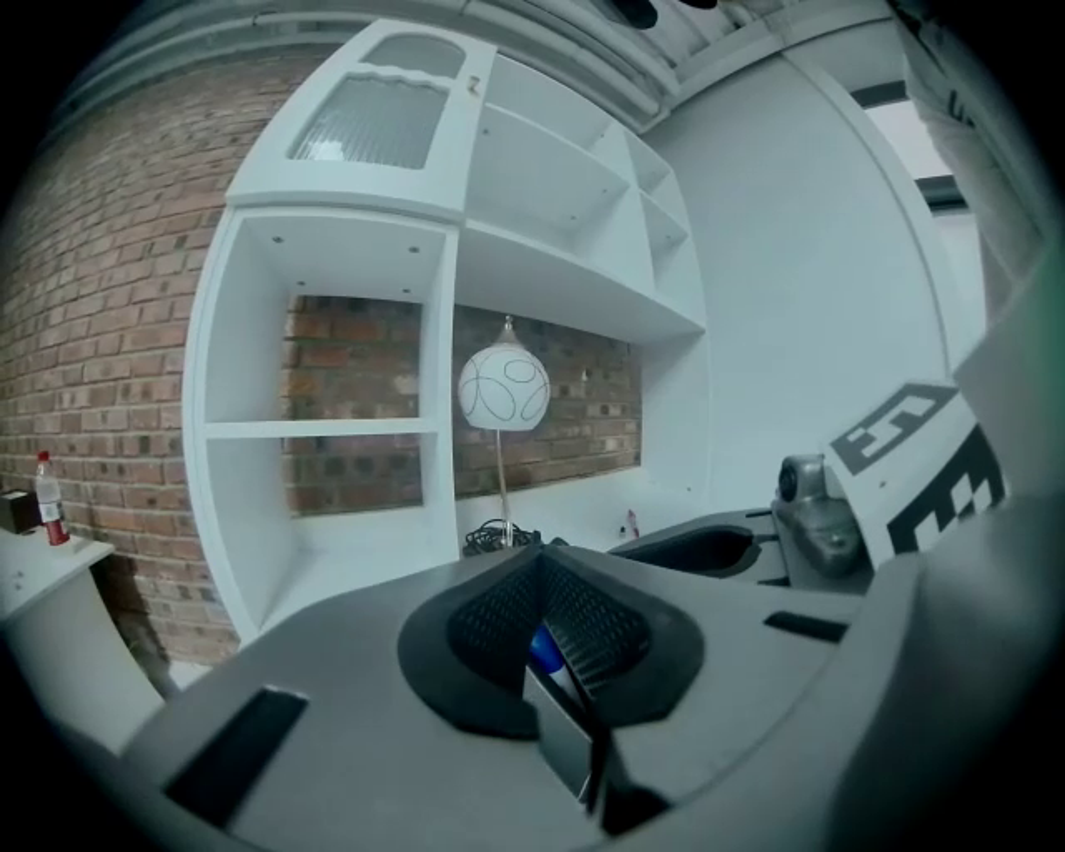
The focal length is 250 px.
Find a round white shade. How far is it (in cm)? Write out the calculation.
Pixel: (503, 390)
Edge pixels: (504, 343), (504, 430)
Apparent span = 430 - 343 = 87 px
Physical span ≈ 11.5 cm
Distance = focal length × physical span / apparent span = 250 × 11.5 / 87 = 33.0 cm
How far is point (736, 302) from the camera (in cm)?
54.9
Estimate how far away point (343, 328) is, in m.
0.440
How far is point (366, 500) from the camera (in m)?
0.473
